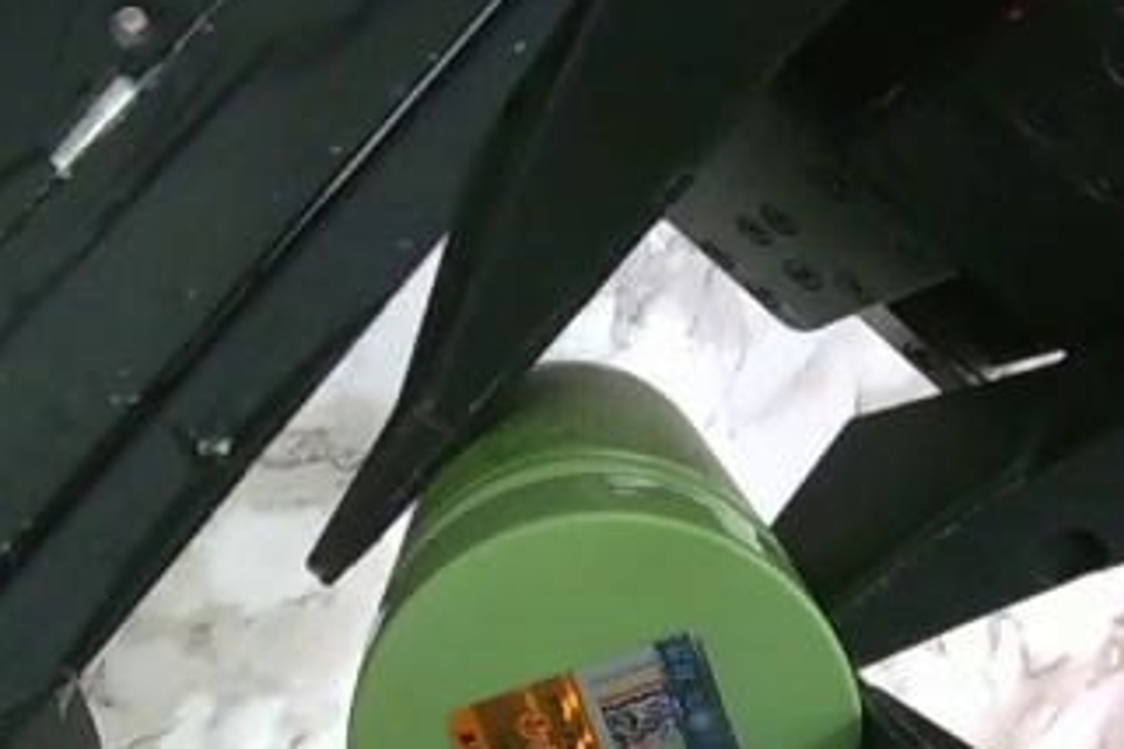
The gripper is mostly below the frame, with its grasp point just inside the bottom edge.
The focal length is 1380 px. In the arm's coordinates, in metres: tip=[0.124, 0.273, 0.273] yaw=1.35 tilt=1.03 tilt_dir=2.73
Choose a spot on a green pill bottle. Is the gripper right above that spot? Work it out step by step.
Green pill bottle: at (604, 712)
Spot straight below the gripper: (450, 728)
Offset right in the picture ≈ 0.009 m
Offset up in the picture ≈ 0.001 m
Picture right, in the arm's axes = (cos(yaw), sin(yaw)) = (cos(1.35), sin(1.35)) = (0.219, 0.976)
Picture up, in the arm's axes = (-sin(yaw), cos(yaw)) = (-0.976, 0.219)
Move = offset right × picture right + offset up × picture up = 0.009 × (0.219, 0.976) + 0.001 × (-0.976, 0.219) = (0.001, 0.009) m
Goal = tip + move = (0.124, 0.273) + (0.001, 0.009) = (0.125, 0.282) m
Length of the move = √(0.001² + 0.009²) = 0.009 m
Lined up (within 0.02 m)? 0.009 < 0.02, so yes
